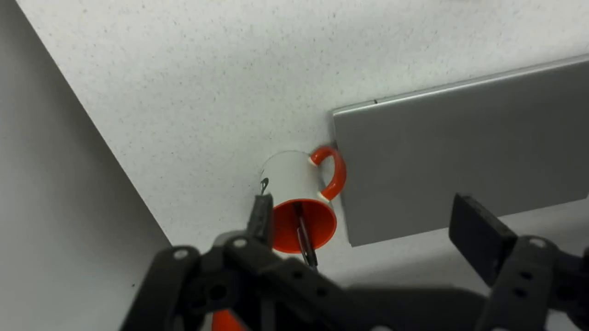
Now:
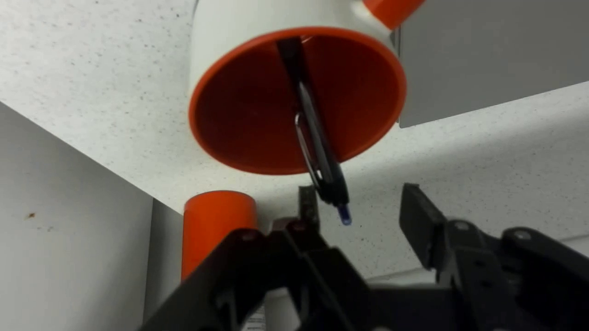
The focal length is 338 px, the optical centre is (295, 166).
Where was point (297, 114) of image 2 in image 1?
[298, 228]
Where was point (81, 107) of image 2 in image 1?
[189, 223]
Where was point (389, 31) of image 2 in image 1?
[328, 201]
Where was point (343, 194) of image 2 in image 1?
[314, 261]
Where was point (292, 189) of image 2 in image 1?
hidden
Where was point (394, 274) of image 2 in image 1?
out of view
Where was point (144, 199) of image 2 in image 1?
hidden
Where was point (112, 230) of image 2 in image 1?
hidden
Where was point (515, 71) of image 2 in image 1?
[403, 220]
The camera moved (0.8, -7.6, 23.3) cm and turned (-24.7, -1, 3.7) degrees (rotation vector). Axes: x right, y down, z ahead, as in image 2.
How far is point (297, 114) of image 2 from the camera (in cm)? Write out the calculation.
Same point in image 1: (298, 228)
Lens distortion: small
With the camera's turn undone = (298, 228) rotated by (24.7, 1, -3.7) degrees = (303, 79)
Disparity in y = 79 - 114 = -35 px
Pixels from centre = 79 - 166 = -87 px
Depth = (focal length * move down - pixels from centre * move ahead) / disparity = (338 * (-7.6) - (-87) * 23.3) / (-35) = (-2568.8 - (-2027.1)) / (-35) = -541.7 / (-35) = 15.5 cm
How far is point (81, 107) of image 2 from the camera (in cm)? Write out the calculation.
Same point in image 1: (189, 223)
Lens distortion: small
With the camera's turn undone = (189, 223) rotated by (24.7, 1, -3.7) degrees = (193, 82)
Disparity in x = 193 - 81 = 112 px
Pixels from centre = 193 - 295 = -102 px
Depth = (focal length * move right - pixels from centre * move ahead) / disparity = (338 * 0.8 - (-102) * 23.3) / 112 = (270.4 - (-2376.6)) / 112 = 2647 / 112 = 23.6 cm
